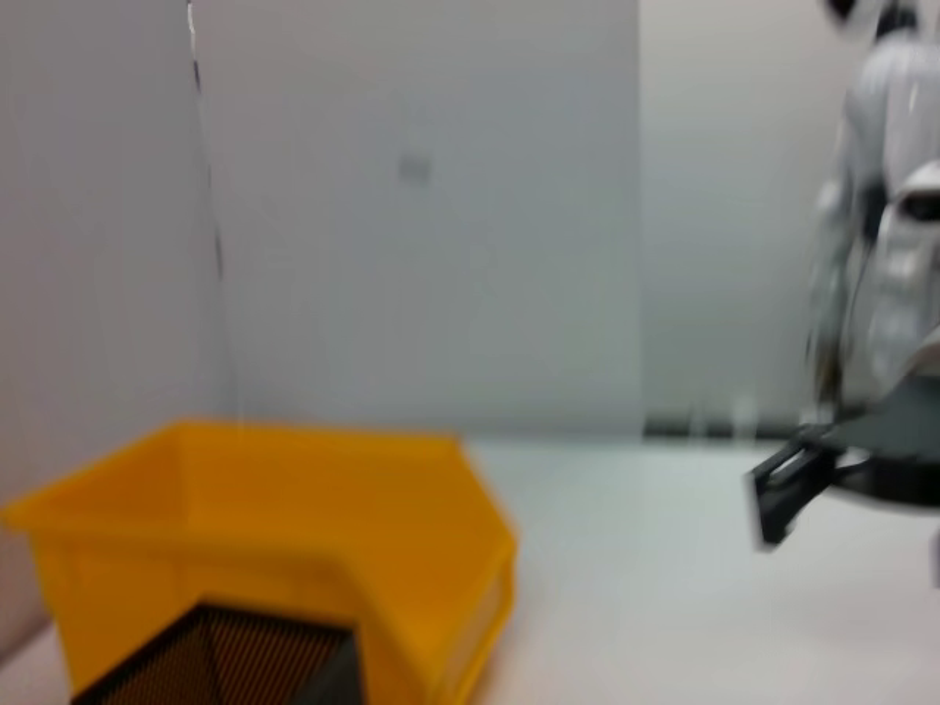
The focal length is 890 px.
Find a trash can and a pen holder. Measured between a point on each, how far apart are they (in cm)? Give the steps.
Trash can: at (295, 545), depth ≈ 37.1 cm
Pen holder: at (222, 663), depth ≈ 35.5 cm
Difference across the image ≈ 4.9 cm
Depth difference = 37.1 - 35.5 = 1.6 cm
Straight-line distance = √(difference across the image² + depth difference²) = √(4.9² + 1.6²) = 5.2 cm
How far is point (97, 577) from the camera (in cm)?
42.0
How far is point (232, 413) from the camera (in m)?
0.867
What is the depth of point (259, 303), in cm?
85.7
